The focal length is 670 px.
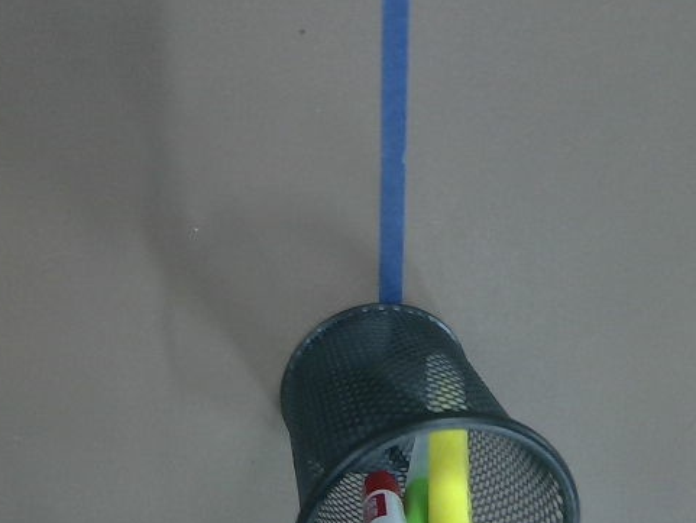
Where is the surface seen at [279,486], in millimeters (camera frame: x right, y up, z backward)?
(-31, -103, -307)

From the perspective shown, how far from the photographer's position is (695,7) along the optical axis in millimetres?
268

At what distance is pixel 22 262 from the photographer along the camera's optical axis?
25.7cm

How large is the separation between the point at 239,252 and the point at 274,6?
0.094 m

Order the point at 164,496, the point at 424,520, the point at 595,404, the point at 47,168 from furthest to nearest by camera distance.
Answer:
1. the point at 595,404
2. the point at 164,496
3. the point at 47,168
4. the point at 424,520

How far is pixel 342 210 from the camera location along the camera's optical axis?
0.271m

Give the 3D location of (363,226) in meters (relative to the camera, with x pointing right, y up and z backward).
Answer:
(0.006, 0.014, -0.274)

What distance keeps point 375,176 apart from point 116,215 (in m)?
0.101

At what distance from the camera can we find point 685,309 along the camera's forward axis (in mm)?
312

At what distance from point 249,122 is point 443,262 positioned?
99 millimetres

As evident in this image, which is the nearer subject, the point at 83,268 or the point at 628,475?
the point at 83,268

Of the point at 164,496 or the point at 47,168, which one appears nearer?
the point at 47,168

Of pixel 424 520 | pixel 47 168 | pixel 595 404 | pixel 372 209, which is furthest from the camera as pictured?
pixel 595 404

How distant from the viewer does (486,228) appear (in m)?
0.283

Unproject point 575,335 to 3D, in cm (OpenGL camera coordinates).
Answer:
(10.4, -3.4, -30.7)

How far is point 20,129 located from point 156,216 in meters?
0.056

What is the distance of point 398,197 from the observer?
273 mm

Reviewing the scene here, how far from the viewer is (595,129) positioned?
10.91 inches

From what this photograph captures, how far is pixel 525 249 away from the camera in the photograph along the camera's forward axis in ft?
0.948

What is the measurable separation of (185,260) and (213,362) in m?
0.047

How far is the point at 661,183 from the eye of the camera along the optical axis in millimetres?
290

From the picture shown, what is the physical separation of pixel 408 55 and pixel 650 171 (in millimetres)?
118

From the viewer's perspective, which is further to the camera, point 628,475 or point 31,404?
point 628,475
